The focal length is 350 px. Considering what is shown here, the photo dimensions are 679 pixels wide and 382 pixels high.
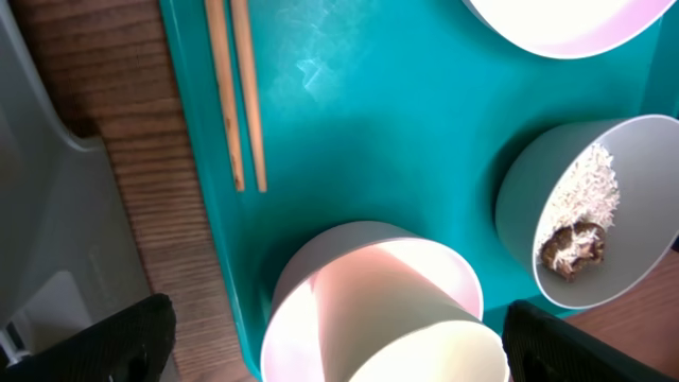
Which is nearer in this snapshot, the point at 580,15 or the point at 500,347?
the point at 500,347

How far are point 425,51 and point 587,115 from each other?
0.128m

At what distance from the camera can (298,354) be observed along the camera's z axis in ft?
0.621

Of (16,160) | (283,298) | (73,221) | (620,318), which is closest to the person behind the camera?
(16,160)

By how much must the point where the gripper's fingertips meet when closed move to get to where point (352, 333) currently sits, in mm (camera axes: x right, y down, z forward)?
(6, 21, 37)

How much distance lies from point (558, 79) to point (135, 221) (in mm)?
253

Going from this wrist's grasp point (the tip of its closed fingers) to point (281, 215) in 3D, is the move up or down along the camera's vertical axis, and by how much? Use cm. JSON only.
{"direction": "up", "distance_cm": 2.0}

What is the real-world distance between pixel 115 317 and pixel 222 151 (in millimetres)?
101

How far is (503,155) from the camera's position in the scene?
0.217 m

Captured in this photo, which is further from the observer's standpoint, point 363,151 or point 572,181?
point 572,181

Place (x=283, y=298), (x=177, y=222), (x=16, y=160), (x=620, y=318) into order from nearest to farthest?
(x=16, y=160), (x=283, y=298), (x=177, y=222), (x=620, y=318)

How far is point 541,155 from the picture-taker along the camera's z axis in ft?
0.635

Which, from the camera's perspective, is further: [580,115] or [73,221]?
[580,115]

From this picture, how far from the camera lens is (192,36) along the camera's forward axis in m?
0.144

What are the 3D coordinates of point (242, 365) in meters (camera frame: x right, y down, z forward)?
(-0.062, 0.110, 0.217)

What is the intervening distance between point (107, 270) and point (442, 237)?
18.3cm

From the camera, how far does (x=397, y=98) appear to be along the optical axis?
185 millimetres

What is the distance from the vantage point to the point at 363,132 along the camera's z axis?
18.6 cm

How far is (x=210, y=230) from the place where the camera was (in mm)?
183

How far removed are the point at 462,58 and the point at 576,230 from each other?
0.457 feet

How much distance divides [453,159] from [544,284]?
0.097 meters

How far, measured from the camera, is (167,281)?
185mm

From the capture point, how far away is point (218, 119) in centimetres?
16.1

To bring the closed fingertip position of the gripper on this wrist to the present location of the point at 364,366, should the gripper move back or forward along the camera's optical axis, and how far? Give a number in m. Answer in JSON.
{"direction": "forward", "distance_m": 0.023}

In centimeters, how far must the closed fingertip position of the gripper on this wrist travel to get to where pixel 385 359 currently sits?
4.0

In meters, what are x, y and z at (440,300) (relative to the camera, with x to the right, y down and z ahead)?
(0.040, 0.044, 0.139)

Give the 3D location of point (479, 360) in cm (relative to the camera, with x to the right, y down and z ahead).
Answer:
(5.6, 6.8, 13.8)
